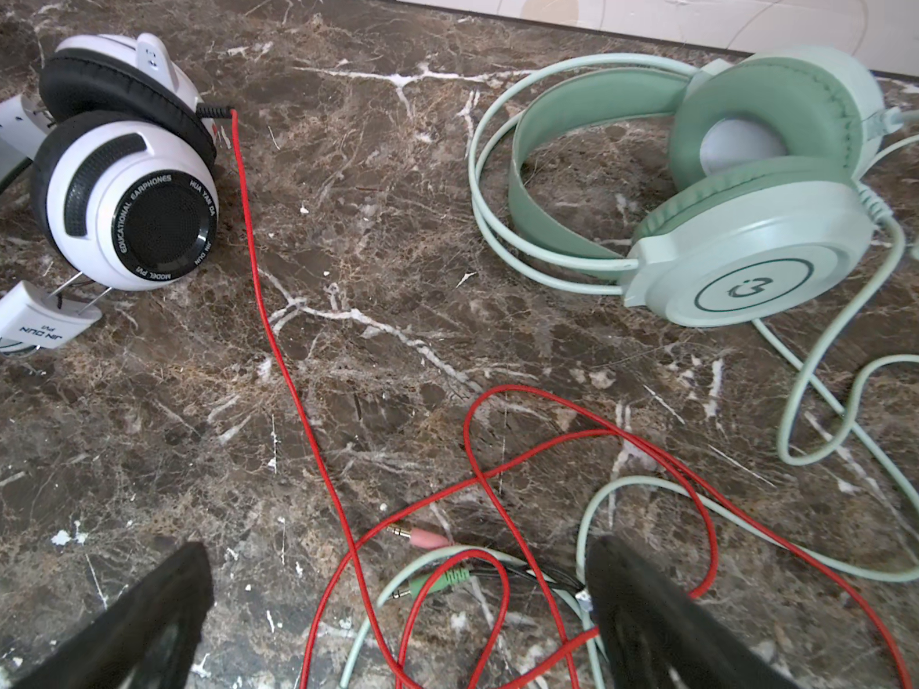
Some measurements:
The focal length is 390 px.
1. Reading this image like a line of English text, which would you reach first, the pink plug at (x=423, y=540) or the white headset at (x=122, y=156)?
the white headset
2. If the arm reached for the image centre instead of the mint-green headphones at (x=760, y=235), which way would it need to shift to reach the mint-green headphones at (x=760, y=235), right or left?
right
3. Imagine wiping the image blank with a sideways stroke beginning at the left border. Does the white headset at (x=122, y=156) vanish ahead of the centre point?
yes
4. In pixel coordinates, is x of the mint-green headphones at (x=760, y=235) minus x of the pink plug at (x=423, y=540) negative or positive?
positive
